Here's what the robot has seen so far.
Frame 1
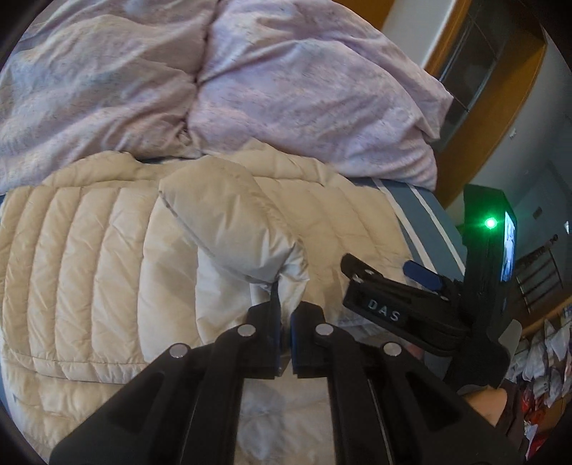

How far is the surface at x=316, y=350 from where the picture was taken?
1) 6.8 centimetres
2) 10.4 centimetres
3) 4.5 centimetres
1
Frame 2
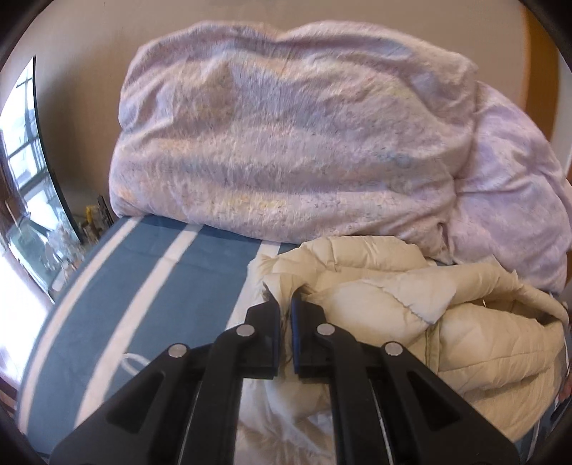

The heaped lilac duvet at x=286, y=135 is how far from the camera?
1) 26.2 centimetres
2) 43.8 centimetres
1
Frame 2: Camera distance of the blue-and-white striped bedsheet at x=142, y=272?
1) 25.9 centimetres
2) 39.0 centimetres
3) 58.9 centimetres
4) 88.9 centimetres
1
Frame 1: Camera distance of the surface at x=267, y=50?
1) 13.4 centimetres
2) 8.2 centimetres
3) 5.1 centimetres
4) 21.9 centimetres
4
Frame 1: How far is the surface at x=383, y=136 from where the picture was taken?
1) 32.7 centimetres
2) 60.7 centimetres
1
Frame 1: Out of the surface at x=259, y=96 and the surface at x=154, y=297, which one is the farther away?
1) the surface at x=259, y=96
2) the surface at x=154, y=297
1
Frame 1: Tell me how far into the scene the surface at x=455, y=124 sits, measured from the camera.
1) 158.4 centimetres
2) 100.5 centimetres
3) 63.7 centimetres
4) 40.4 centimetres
2
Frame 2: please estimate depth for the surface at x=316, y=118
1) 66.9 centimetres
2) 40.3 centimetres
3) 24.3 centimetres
3
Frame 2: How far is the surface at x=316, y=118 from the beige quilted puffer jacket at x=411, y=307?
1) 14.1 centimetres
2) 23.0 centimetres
2
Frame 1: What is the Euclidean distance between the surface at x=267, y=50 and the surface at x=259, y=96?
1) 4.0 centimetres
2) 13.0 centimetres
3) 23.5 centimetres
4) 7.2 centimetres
4
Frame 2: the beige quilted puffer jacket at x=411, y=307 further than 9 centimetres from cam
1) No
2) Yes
2
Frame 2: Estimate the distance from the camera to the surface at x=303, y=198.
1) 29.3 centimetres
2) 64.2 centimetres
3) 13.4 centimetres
1
